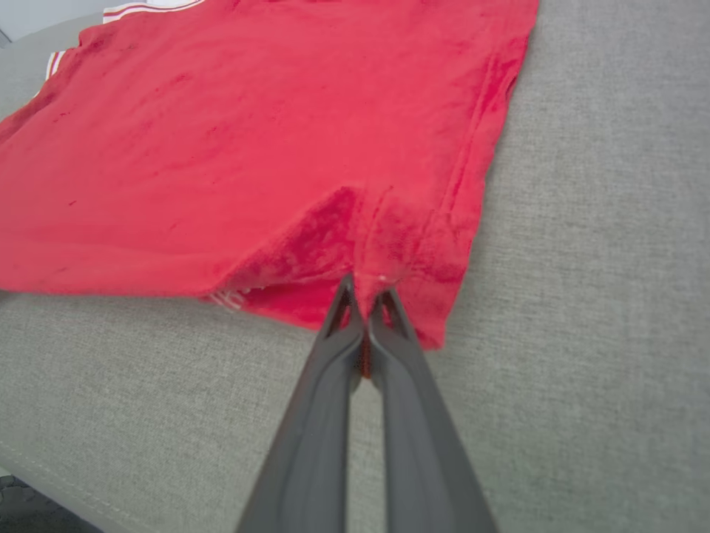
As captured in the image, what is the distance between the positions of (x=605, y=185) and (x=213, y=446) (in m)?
0.21

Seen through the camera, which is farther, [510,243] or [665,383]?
[510,243]

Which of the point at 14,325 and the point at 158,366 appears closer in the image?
the point at 158,366

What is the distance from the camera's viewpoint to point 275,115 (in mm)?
229

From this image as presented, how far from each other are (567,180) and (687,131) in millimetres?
64

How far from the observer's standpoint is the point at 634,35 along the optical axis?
0.653ft

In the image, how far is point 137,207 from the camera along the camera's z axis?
0.22m

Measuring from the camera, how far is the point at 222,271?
0.18 m

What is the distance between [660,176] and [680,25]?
12.2cm

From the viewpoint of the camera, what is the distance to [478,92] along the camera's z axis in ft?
0.64

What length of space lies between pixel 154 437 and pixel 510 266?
0.18m

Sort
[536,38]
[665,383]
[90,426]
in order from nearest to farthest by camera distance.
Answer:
1. [665,383]
2. [90,426]
3. [536,38]

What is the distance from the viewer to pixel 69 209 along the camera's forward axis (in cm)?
23.7

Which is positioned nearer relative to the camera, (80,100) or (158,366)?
(158,366)

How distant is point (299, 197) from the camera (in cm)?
19.2

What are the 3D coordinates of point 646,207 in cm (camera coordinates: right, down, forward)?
(12.5, -2.5, 15.0)

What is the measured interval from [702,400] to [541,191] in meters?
0.10

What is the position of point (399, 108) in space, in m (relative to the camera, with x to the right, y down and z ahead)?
(0.025, -0.091, 0.207)

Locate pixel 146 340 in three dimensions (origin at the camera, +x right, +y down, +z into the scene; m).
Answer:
(-0.107, 0.038, 0.187)

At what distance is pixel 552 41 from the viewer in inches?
8.24

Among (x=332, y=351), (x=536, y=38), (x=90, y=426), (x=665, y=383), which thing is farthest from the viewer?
(x=536, y=38)

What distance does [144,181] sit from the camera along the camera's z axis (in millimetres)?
232
